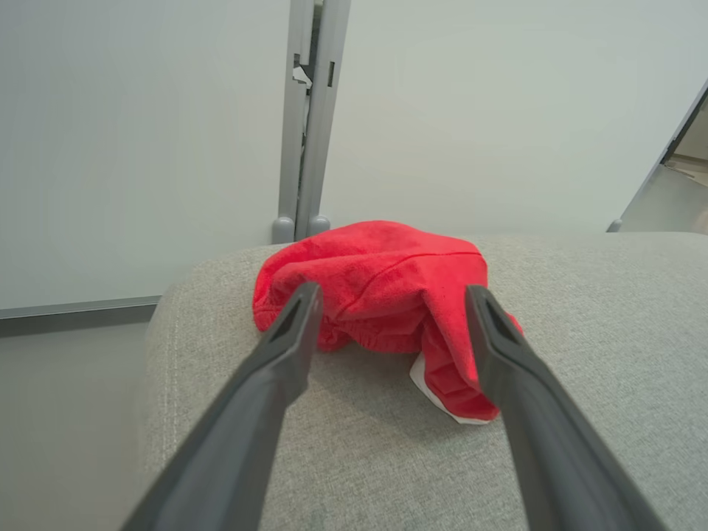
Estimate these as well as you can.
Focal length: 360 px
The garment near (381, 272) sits 18.2 centimetres from the camera.
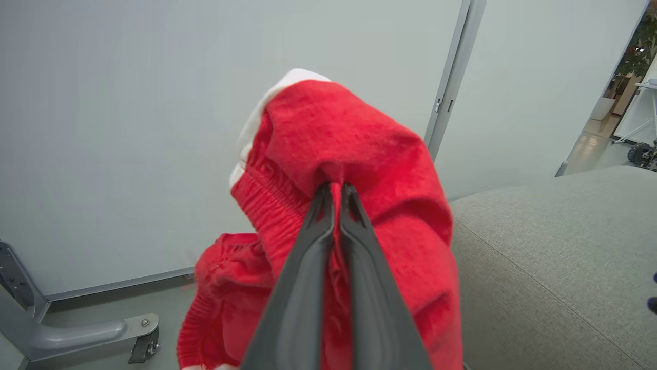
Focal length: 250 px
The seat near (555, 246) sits 40.3 centimetres from the camera.
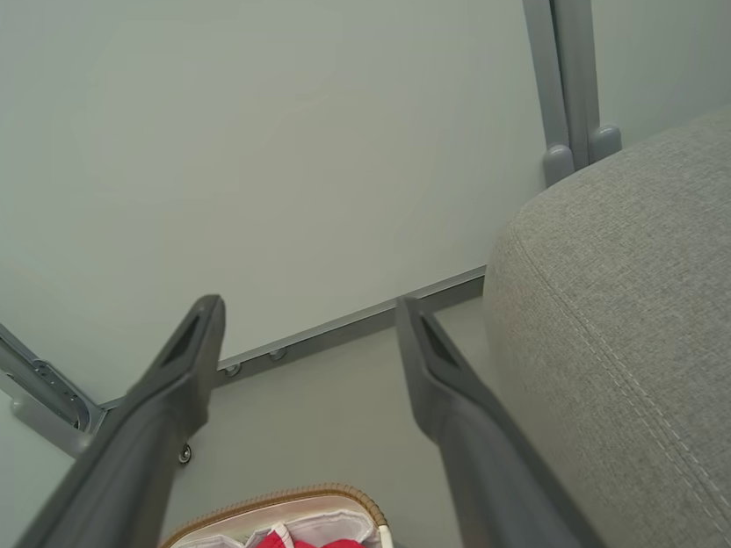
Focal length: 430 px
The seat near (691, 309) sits 25.5 centimetres from the camera.
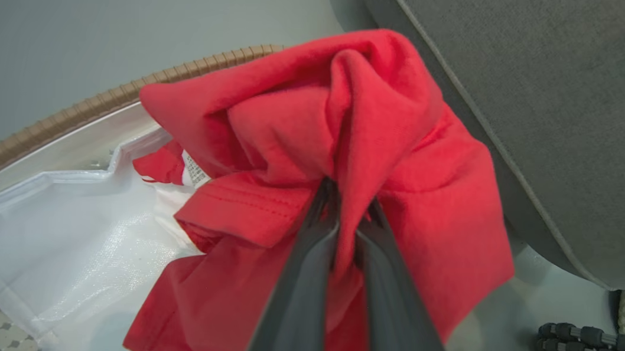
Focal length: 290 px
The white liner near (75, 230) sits 20.9 centimetres from the camera.
